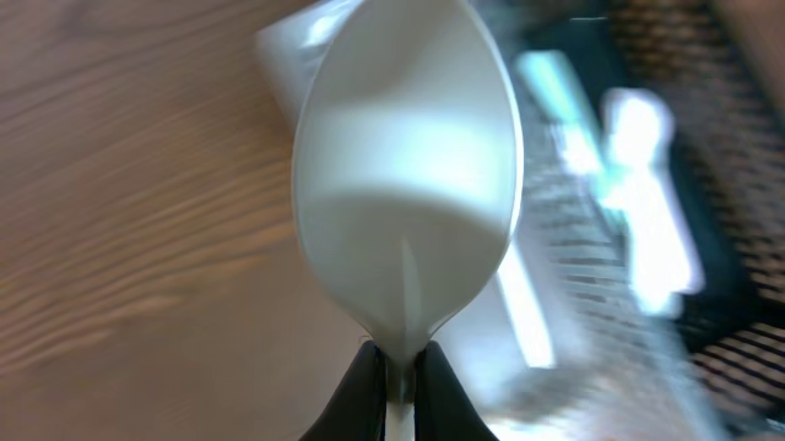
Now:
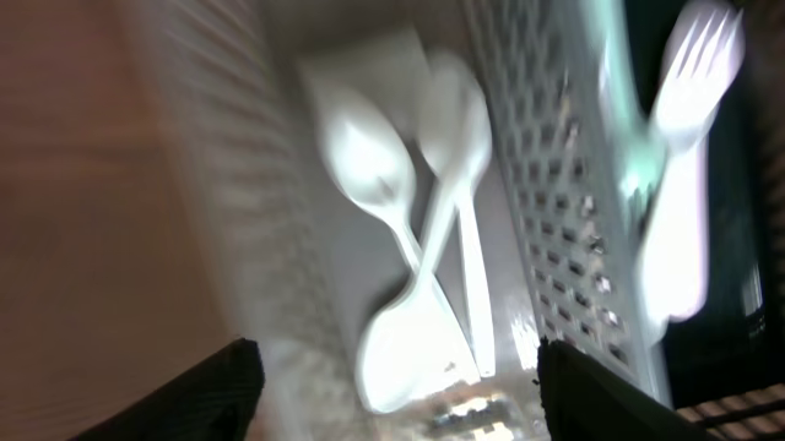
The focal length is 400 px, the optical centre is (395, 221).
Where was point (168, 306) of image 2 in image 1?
[303, 355]
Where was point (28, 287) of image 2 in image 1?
[203, 359]
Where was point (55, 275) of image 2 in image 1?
[221, 346]
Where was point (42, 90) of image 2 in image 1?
[202, 220]
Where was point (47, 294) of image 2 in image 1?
[216, 362]
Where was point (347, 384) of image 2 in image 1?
hidden
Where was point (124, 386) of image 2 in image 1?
[278, 423]
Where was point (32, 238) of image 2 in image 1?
[203, 322]
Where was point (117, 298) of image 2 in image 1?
[265, 355]
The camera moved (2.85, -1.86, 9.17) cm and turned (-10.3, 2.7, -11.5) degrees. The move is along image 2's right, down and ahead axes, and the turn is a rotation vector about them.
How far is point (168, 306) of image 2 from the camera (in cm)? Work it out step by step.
In image 1: (303, 355)
Lens distortion: small
With the camera's turn undone = (303, 355) rotated by (10.3, -2.7, 11.5) degrees = (270, 258)
Disparity in x = 270 - 168 = 102 px
Pixels from centre = 270 - 395 = -125 px
Depth = (focal length * move right - pixels from centre * move ahead) / disparity = (400 * 2.85 - (-125) * 9.17) / 102 = (1140 - (-1146.25)) / 102 = 2286.25 / 102 = 22.4 cm
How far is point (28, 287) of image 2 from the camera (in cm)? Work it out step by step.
In image 1: (203, 359)
Lens distortion: small
With the camera's turn undone = (203, 359) rotated by (10.3, -2.7, 11.5) degrees = (170, 244)
Disparity in x = 170 - 28 = 142 px
Pixels from centre = 170 - 395 = -225 px
Depth = (focal length * move right - pixels from centre * move ahead) / disparity = (400 * 2.85 - (-225) * 9.17) / 142 = (1140 - (-2063.25)) / 142 = 3203.25 / 142 = 22.6 cm
